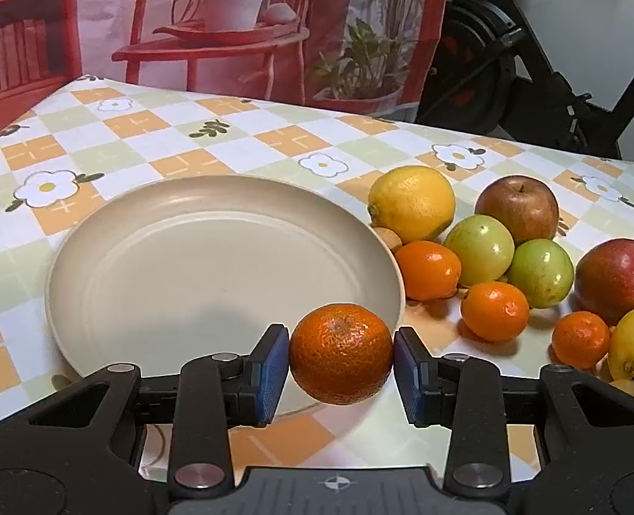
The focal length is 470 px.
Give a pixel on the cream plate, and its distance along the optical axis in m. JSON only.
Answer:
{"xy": [196, 266], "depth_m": 0.280}

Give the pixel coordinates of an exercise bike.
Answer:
(543,78)

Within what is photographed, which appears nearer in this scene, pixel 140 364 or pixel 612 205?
pixel 140 364

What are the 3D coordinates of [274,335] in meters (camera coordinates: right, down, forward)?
(-0.013, 0.024, 0.141)

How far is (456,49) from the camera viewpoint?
131.6 cm

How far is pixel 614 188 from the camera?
18.64 inches

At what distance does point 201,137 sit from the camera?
0.423m

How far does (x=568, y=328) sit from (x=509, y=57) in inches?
48.30

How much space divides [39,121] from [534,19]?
1.540 metres

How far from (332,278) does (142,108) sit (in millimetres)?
313

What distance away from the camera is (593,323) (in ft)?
0.793

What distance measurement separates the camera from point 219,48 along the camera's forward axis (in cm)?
84.8

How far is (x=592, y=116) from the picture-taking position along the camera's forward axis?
1.095m

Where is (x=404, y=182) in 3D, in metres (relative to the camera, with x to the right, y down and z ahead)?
(0.058, -0.049, 0.306)

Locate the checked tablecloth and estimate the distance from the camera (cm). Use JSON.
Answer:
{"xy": [0, 354], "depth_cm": 20.9}

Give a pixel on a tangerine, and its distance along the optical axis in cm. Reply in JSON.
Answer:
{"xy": [342, 351], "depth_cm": 14.9}

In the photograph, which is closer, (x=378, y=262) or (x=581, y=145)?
(x=378, y=262)

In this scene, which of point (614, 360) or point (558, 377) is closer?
point (558, 377)

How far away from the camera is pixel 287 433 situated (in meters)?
0.209

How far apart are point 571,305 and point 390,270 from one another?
143mm

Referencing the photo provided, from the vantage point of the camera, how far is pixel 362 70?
3.791 ft
